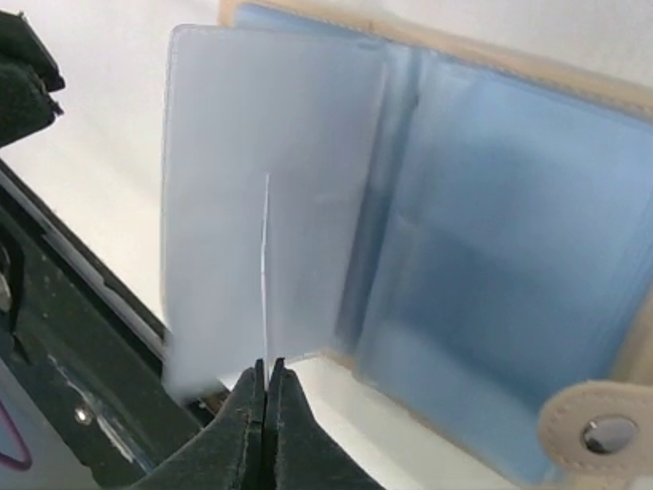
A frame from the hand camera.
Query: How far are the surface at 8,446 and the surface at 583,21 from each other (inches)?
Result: ~19.5 in
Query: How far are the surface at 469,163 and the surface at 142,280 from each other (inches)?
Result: ~6.9 in
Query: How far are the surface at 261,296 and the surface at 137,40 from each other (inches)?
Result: ~5.0 in
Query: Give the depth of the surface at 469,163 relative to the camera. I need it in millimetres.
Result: ~155 mm
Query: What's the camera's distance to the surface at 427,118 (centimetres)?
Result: ~16.0 cm
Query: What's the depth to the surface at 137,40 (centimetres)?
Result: ~24.1 cm
